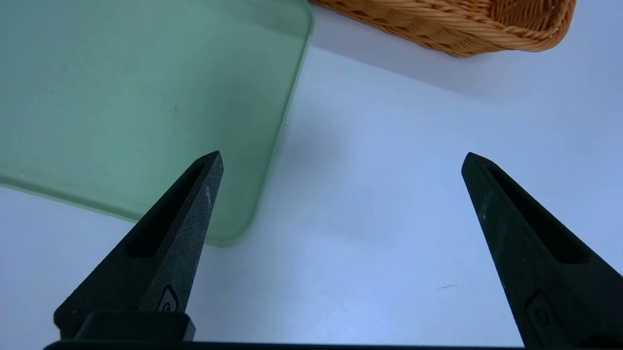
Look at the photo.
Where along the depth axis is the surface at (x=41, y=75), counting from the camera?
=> 305 mm.
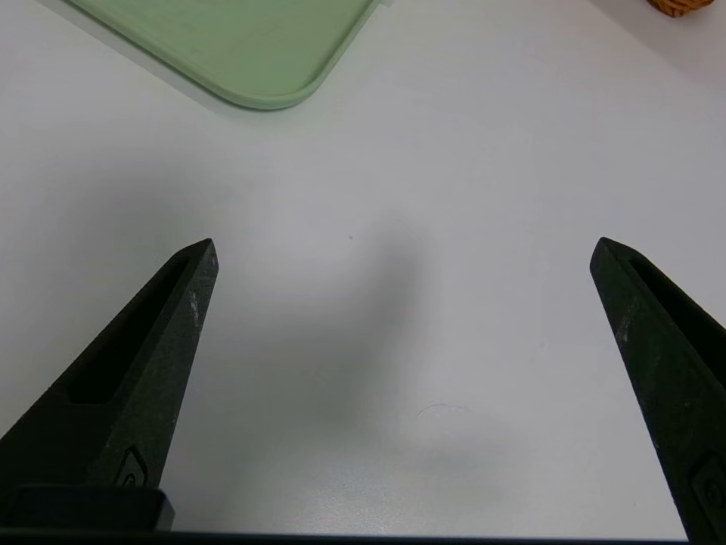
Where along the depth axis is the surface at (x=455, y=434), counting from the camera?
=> 207 mm.
